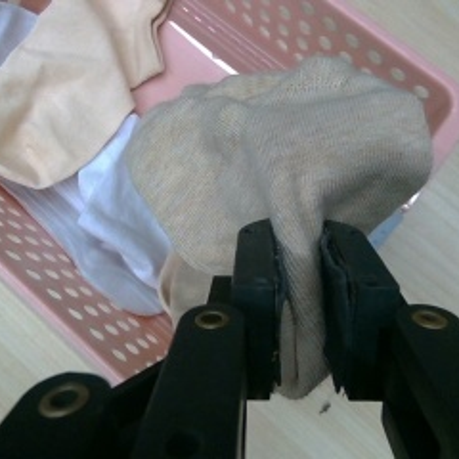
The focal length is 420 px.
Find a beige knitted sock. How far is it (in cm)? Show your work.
Position in the image: (54, 100)
Endpoints: (21, 42), (122, 121)
Apparent size = sqrt((122 - 21)^2 + (121 - 42)^2) = 128 px
Physical size: about 8.0 cm
Depth = focal length * physical size / apparent size = 420 * 8.0 / 128 = 26.2 cm
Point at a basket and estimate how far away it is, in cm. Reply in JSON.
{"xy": [224, 35], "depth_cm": 29.0}
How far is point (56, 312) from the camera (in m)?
0.194
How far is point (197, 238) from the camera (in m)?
0.141
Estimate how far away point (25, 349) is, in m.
0.273
